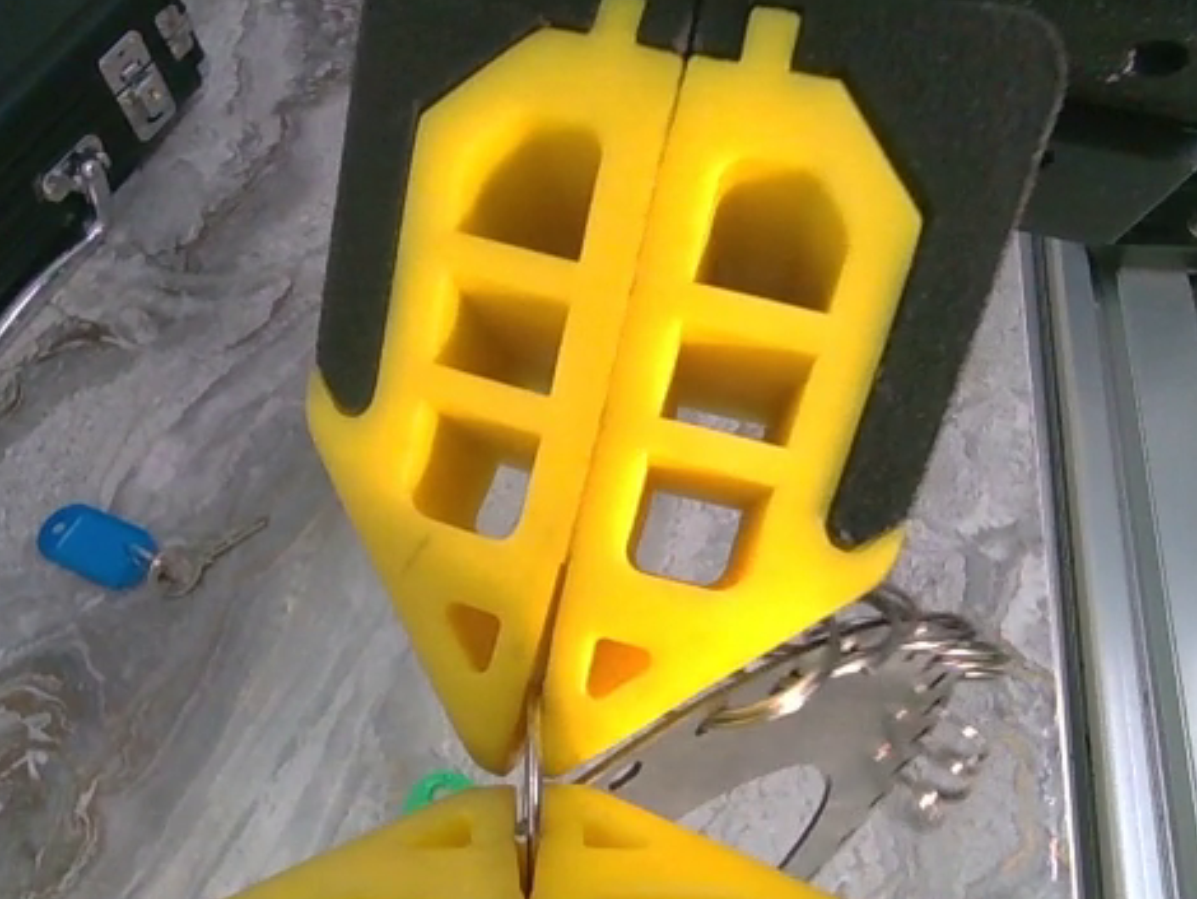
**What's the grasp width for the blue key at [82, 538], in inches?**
1in

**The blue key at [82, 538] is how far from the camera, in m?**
0.33m

